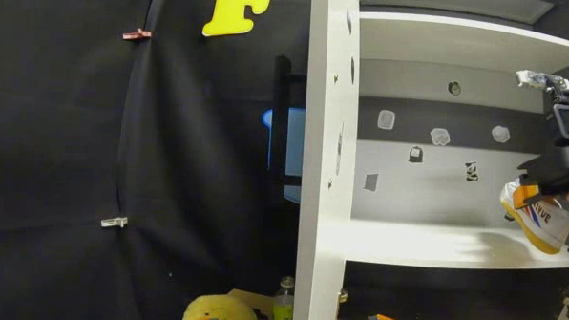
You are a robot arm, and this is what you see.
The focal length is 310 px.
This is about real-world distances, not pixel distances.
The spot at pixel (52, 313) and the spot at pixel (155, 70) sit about 0.93m from each other.
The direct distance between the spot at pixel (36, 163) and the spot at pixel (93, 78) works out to 0.35m.
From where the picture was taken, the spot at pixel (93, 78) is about 0.77m away.
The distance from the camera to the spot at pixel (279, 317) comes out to 0.61m.
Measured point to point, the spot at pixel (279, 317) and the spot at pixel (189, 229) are 0.47m apart.
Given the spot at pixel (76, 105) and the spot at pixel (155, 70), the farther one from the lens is the spot at pixel (155, 70).
